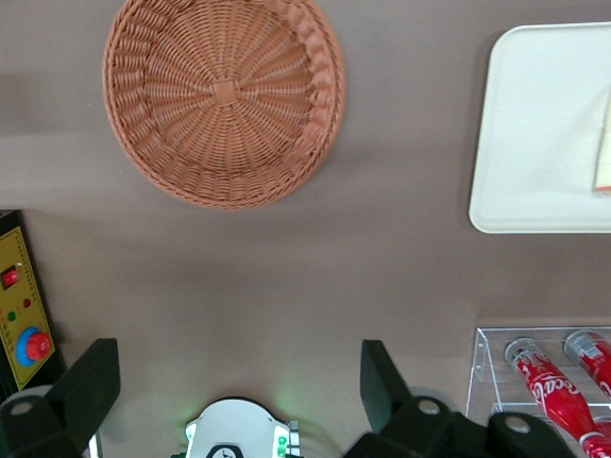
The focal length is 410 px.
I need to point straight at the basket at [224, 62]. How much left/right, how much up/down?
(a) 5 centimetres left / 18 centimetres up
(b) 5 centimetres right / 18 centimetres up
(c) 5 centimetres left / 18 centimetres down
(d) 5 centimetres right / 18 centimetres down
a
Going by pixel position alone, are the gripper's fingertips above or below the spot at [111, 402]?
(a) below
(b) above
b
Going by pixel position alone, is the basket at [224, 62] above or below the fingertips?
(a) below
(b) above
b
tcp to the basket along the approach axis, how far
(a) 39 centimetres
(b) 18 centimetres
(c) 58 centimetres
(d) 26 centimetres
a
